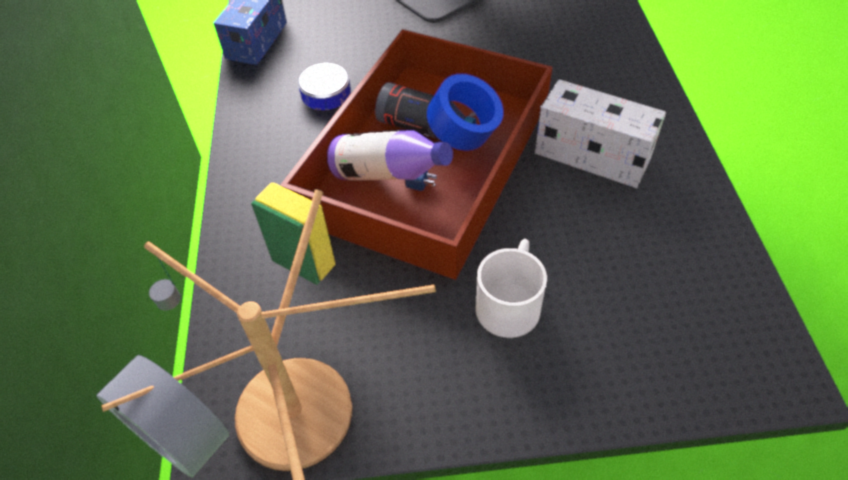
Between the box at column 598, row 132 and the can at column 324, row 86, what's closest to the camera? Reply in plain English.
Pretty sure it's the box.
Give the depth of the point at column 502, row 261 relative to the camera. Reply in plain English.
About 86.2 cm.
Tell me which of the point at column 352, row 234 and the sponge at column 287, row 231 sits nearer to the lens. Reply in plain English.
The sponge at column 287, row 231, I think.
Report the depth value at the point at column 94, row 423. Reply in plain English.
114.4 cm from the camera.
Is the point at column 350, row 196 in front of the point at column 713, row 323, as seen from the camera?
No
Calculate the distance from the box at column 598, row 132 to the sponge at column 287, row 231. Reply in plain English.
Somewhere around 46.9 cm.
